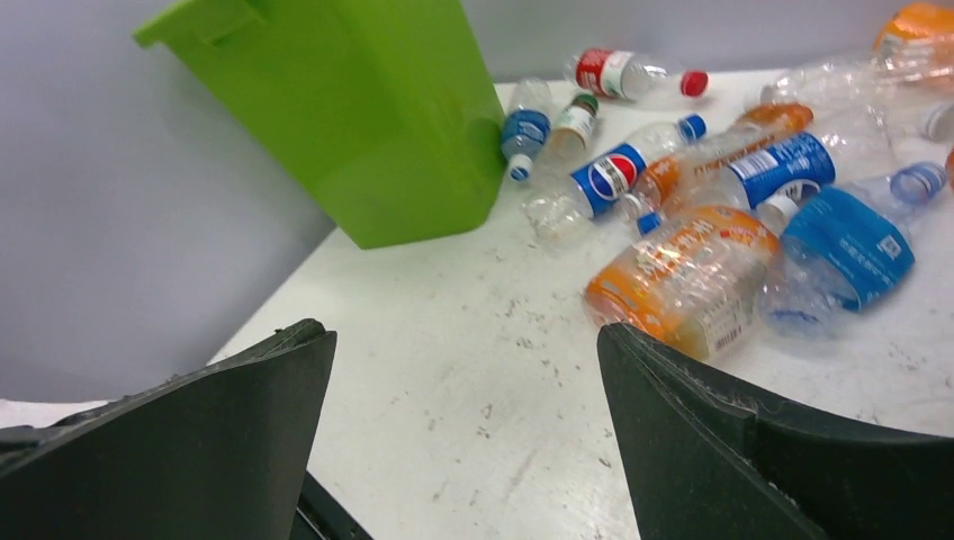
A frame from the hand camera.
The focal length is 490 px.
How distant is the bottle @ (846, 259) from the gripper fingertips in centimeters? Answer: approximately 35.3 cm
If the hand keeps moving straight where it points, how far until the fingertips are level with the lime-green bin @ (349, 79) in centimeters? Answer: approximately 39.7 cm
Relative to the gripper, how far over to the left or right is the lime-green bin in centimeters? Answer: left by 12.6 cm
